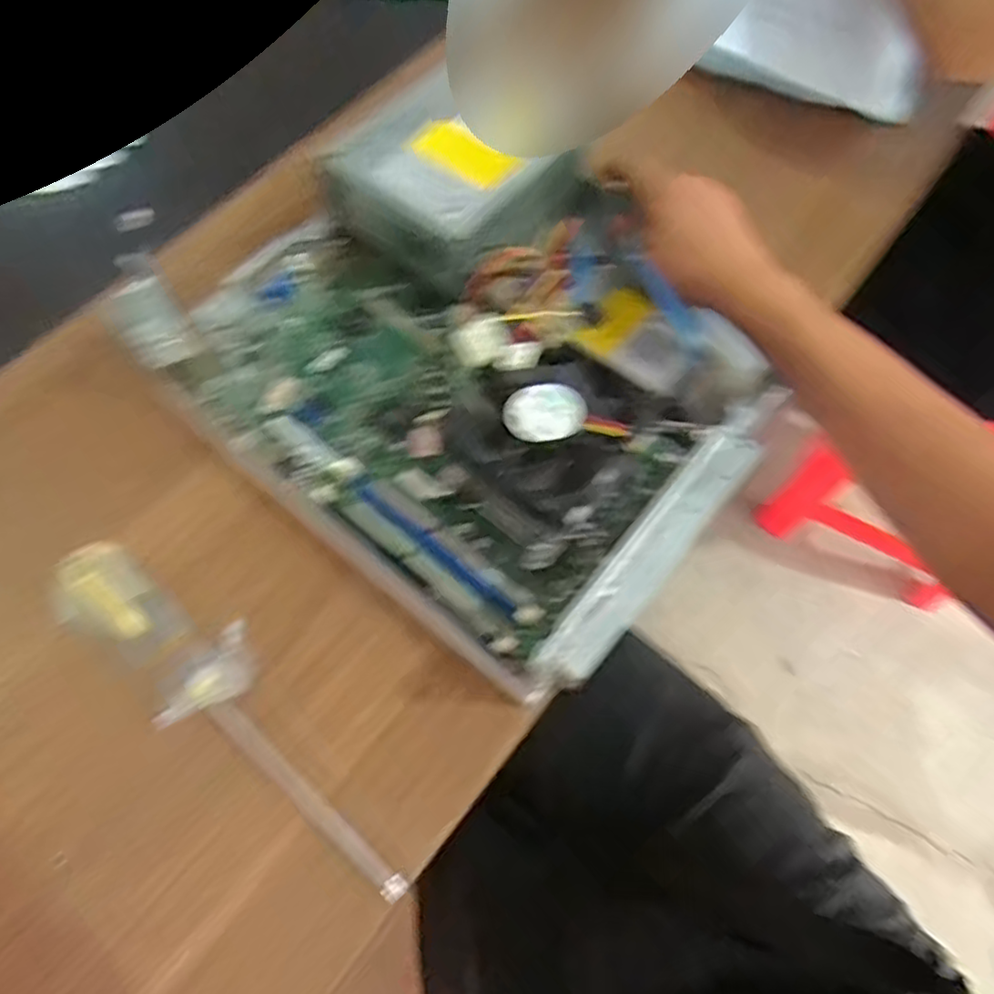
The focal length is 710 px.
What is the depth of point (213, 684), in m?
0.364
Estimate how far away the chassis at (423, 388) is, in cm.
44.4
